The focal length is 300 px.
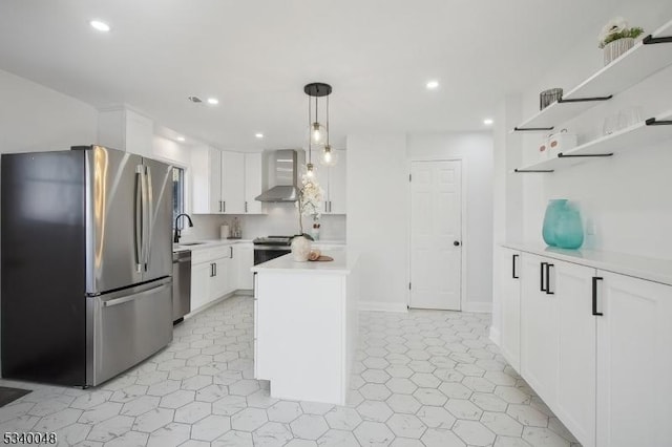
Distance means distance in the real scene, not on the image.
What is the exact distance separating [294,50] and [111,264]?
212 cm

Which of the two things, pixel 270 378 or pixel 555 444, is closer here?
pixel 555 444

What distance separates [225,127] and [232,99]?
3.34 ft

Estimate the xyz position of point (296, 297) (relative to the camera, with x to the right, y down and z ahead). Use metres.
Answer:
(-0.27, 0.51, 2.11)

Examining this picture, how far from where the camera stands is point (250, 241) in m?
5.05

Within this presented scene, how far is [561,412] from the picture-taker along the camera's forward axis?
64.7 inches

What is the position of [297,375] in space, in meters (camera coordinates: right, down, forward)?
(-0.27, 1.06, 2.13)

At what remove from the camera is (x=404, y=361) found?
2721mm

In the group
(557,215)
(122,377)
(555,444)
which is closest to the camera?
(555,444)

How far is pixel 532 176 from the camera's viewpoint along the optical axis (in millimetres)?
2734

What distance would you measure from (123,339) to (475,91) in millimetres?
3734

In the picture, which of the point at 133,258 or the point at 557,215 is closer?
the point at 557,215

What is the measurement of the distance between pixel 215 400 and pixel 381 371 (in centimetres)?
129

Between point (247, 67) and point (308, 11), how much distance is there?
84 centimetres

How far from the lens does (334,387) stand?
2084 millimetres

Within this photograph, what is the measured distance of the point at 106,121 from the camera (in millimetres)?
3209

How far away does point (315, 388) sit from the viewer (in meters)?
2.11

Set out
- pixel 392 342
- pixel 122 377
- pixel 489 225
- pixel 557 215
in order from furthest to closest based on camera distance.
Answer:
pixel 489 225 → pixel 392 342 → pixel 122 377 → pixel 557 215

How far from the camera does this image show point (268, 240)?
192 inches

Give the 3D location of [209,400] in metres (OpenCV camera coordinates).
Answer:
(-0.89, 1.24, 2.13)

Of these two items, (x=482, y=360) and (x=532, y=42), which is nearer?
(x=532, y=42)

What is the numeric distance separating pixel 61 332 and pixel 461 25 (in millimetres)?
3499

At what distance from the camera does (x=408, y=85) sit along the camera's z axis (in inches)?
106
